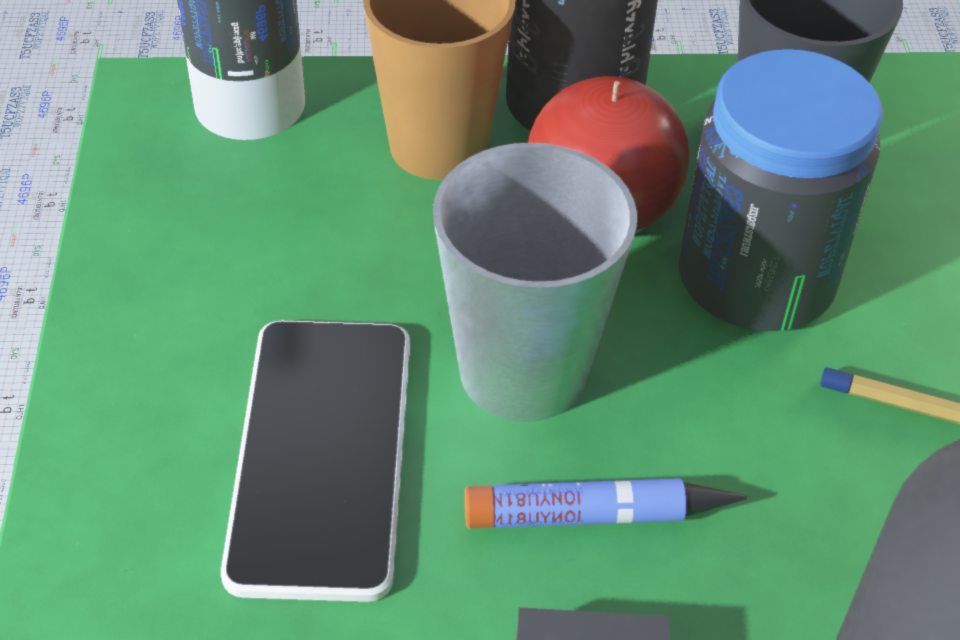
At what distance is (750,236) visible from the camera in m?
0.655

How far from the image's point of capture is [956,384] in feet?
2.252

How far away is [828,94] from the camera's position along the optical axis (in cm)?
64.3

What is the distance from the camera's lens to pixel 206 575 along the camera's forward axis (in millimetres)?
610

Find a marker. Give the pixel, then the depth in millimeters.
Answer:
(590, 502), 618 millimeters

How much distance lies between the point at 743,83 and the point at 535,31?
0.139m

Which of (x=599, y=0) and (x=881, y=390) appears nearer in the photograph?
(x=881, y=390)

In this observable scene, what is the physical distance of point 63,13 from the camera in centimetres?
219.5

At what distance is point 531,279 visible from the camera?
0.681 meters

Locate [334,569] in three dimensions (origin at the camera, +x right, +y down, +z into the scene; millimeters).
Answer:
(-60, 102, 604)

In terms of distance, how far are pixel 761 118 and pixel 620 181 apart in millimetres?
69

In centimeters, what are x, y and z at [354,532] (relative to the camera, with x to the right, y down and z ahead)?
(-5.2, 8.9, 61.6)

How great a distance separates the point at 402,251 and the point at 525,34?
12.9 centimetres

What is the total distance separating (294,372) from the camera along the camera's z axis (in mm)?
671

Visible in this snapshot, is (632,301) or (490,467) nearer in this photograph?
(490,467)

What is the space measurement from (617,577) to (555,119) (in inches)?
8.79

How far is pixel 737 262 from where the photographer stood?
670mm
